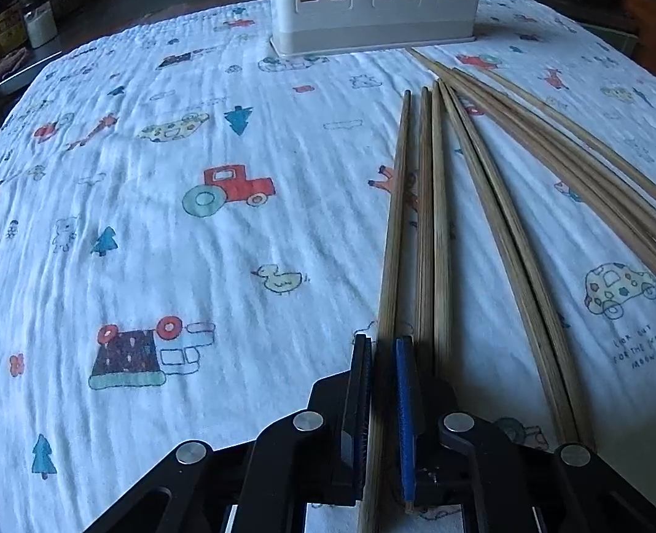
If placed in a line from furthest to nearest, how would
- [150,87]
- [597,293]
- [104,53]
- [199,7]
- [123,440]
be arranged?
[199,7], [104,53], [150,87], [597,293], [123,440]

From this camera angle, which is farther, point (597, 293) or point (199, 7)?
point (199, 7)

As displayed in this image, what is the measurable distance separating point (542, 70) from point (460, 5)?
9.6 cm

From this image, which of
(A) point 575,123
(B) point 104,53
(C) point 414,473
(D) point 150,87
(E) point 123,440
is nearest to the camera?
(C) point 414,473

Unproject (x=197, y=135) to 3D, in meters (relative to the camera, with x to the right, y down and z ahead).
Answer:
(-0.080, -0.077, 0.209)

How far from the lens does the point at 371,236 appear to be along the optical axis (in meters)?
0.158

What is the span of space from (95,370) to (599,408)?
192 millimetres

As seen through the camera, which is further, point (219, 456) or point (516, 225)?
point (516, 225)

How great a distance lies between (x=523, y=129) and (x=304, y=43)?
184 millimetres

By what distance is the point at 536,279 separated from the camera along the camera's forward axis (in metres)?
0.135

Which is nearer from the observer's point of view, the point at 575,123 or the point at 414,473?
the point at 414,473

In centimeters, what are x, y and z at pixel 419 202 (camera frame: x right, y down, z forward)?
(4.1, -2.9, 16.8)

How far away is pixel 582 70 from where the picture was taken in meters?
0.275

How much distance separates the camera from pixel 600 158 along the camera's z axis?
0.623ft

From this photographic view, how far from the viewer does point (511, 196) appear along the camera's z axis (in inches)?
6.66

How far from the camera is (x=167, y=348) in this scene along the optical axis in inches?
5.19

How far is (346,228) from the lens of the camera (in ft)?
0.528

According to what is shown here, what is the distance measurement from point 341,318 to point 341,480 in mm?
75

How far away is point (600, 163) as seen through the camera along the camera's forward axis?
0.178m

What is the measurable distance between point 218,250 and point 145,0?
28.54 inches

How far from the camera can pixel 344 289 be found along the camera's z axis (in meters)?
0.144

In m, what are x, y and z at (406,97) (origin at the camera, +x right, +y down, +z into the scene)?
(0.047, -0.106, 0.218)

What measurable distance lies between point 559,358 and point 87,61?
1.681 ft
